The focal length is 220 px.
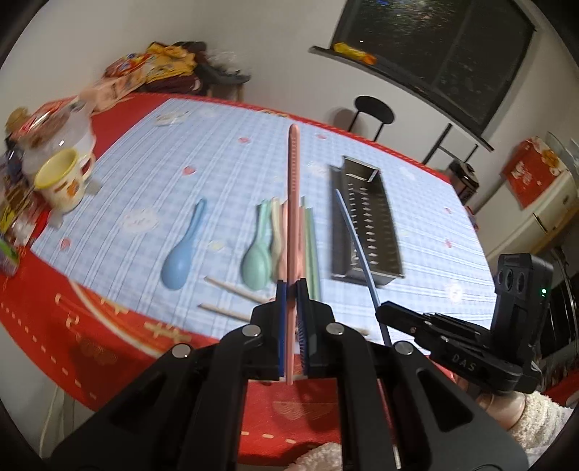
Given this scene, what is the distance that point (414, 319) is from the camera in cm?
15.7

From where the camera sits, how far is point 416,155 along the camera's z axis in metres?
1.398

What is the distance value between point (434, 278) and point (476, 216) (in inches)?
72.94

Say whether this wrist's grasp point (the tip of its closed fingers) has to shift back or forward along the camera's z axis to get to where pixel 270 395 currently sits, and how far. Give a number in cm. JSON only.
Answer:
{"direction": "forward", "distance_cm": 7.5}

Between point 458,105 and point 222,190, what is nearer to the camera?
point 222,190

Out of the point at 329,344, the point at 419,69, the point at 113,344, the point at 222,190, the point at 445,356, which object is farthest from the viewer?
the point at 419,69

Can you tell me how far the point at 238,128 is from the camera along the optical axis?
0.507 meters

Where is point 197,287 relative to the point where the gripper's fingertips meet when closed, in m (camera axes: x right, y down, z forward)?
(-0.117, 0.036, 0.132)

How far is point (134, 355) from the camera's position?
185 mm

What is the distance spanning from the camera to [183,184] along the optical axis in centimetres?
35.6

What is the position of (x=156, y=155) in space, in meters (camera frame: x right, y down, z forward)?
(-0.275, -0.158, 0.383)

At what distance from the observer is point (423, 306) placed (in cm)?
33.2

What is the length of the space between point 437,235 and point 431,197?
164 mm

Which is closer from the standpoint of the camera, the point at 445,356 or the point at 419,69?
the point at 445,356

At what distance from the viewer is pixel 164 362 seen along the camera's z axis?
0.184ft

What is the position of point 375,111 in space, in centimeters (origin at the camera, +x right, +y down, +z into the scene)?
(47.7, -67.3, 104.4)

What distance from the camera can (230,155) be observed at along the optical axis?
43.4cm

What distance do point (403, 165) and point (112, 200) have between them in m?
0.772

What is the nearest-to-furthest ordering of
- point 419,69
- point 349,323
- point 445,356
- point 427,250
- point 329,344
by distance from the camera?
point 329,344 < point 445,356 < point 349,323 < point 427,250 < point 419,69

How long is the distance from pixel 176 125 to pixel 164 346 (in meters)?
0.496

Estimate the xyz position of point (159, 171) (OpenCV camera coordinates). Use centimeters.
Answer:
(-24.6, -11.6, 36.1)

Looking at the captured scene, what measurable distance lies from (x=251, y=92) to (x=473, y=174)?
5.152 feet

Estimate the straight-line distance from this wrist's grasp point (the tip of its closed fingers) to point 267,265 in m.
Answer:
0.166

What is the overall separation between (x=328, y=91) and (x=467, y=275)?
1229 millimetres

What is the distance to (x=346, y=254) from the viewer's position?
0.342 metres

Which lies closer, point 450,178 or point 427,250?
point 427,250

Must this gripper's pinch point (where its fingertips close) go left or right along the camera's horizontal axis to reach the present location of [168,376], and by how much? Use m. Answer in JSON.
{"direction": "left", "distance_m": 0.037}
